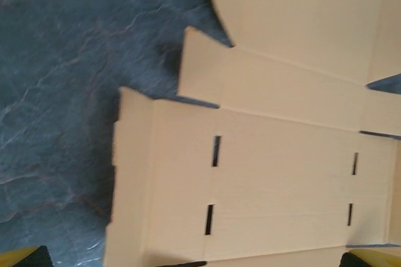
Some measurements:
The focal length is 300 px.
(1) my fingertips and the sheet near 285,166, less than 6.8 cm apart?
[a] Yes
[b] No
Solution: b
